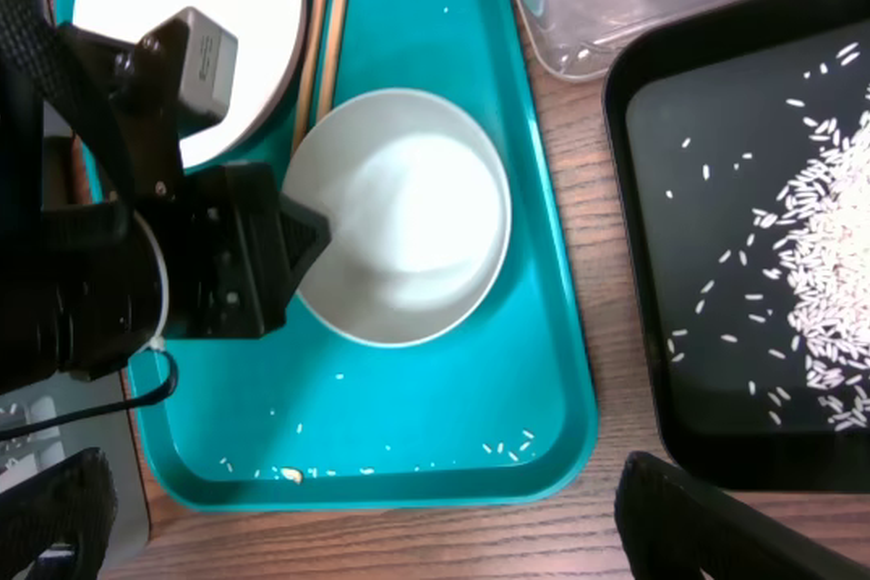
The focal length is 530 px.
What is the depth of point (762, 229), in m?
0.226
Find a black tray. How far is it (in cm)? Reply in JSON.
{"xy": [682, 94], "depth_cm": 23.5}
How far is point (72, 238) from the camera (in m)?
0.165
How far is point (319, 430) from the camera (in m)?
0.326
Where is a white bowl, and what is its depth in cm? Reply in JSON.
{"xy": [394, 169], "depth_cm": 28.5}
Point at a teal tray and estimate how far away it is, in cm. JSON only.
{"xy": [305, 400], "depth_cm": 32.9}
